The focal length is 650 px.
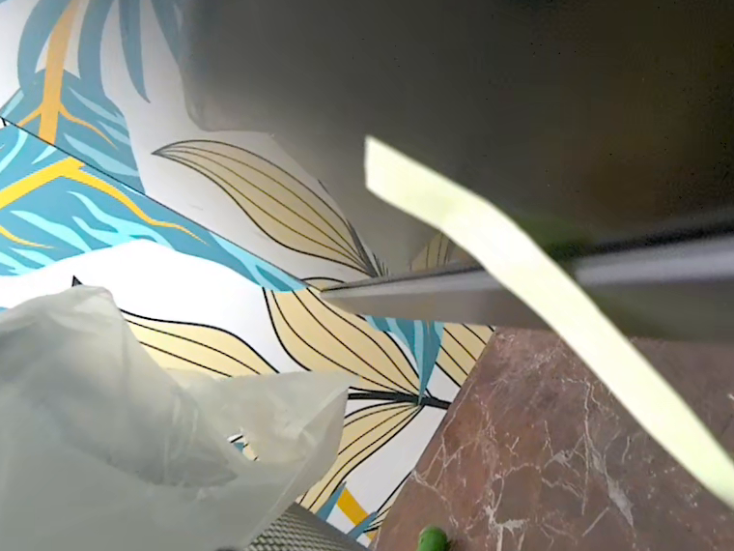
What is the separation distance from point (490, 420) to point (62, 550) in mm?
372

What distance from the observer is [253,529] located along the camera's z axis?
0.24 metres

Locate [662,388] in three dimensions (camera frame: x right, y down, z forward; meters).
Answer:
(0.034, 0.012, 0.072)

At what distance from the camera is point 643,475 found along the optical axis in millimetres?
319

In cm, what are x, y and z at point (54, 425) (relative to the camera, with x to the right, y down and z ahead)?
(-9.1, 4.1, 23.1)

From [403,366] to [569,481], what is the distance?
1.025 ft

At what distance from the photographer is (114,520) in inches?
8.55

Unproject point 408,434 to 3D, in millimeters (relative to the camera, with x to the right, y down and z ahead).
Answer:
(48, 149, 690)

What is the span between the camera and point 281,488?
259mm

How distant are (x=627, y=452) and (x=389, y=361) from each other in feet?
1.17

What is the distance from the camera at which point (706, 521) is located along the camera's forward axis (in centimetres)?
26.7

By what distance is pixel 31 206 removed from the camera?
0.64 meters

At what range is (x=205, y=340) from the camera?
66.3cm

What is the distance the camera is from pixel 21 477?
8.33 inches

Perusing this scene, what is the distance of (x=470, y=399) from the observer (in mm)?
583

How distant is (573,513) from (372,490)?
0.36 meters
